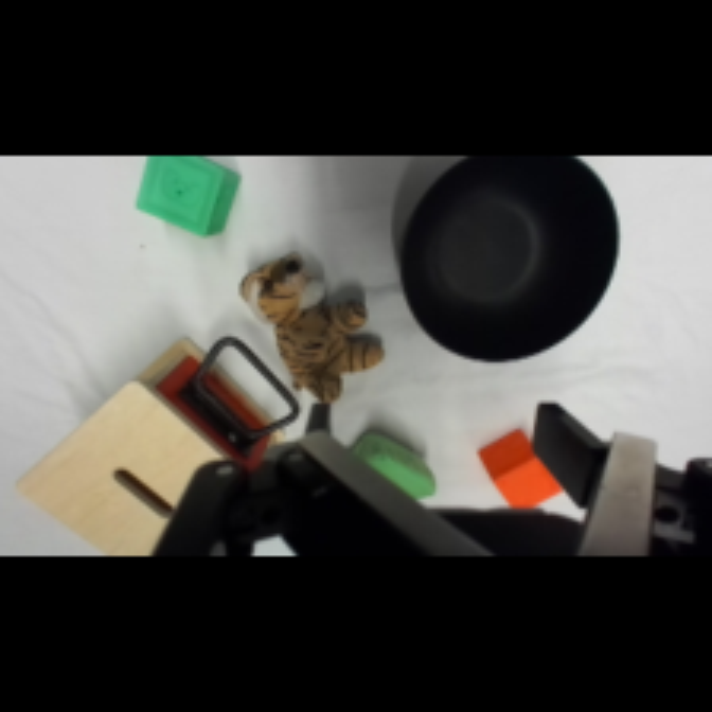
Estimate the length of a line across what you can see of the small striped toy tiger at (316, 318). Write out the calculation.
Actual size ≈ 13.3 cm
Edge pixels: (282, 258), (349, 374)
Size in pixels = √((349 − 282)² + (374 − 258)²) = 134 px
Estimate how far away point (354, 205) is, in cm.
36.1
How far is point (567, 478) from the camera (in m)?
0.128
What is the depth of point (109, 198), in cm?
35.3
